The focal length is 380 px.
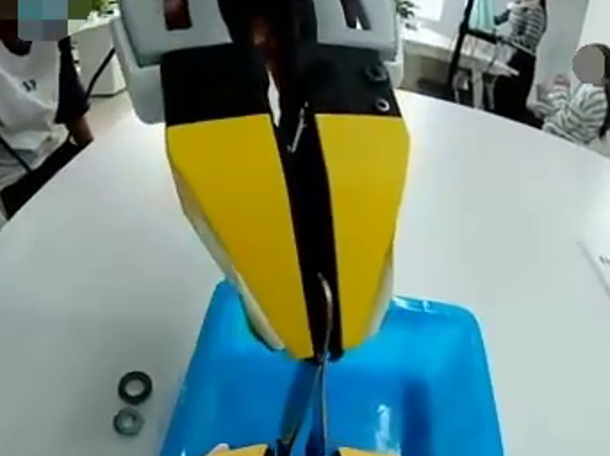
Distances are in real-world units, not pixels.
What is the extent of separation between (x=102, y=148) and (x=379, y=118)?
15.98 inches

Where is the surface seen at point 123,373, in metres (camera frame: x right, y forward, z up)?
(-0.097, 0.174, -0.075)

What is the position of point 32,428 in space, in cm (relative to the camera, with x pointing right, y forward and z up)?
(-14.1, 13.6, -9.7)

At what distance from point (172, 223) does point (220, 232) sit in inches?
9.30

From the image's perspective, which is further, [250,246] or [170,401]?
[170,401]

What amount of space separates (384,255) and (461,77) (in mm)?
2396

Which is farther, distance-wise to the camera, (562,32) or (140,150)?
(562,32)

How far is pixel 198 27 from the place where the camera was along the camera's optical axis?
0.08 meters

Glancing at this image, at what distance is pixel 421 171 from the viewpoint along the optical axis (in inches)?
16.07

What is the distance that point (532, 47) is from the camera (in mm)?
1595

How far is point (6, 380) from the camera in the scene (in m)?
0.15

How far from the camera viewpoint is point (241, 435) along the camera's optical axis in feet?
0.51

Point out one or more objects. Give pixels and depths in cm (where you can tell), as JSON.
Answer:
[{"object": "tweezers", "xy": [316, 398]}, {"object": "blue container", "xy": [446, 382], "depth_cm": 16.2}]

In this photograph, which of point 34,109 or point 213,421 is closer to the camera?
point 213,421

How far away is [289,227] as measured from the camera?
67mm

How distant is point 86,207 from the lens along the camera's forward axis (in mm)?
293

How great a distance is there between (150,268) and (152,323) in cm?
5.0

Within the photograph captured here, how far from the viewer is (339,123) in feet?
0.25
